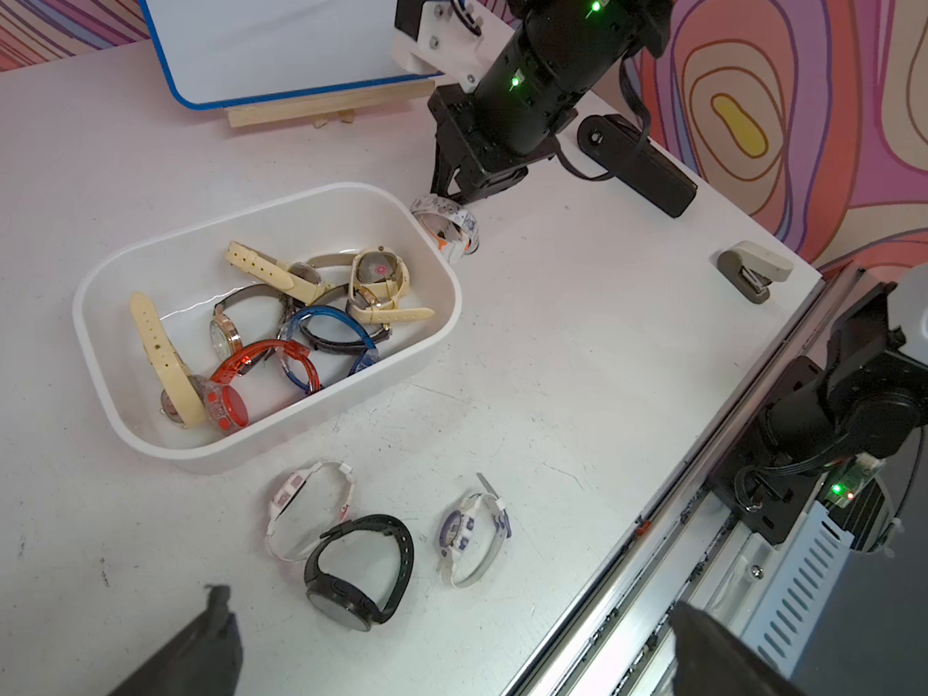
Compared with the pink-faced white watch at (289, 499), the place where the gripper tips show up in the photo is lower.
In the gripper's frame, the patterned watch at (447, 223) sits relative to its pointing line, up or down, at 21 mm up.
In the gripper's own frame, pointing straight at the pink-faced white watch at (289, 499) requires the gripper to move down.
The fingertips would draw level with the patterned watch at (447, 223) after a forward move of 348 mm.
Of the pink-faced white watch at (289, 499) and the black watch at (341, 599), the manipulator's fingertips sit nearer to the black watch.
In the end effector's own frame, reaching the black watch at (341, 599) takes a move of 61 mm left, 135 mm down and 117 mm forward.
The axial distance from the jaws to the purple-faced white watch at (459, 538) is 162 mm.
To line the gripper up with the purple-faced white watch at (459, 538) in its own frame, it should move 8 mm right and 137 mm down.
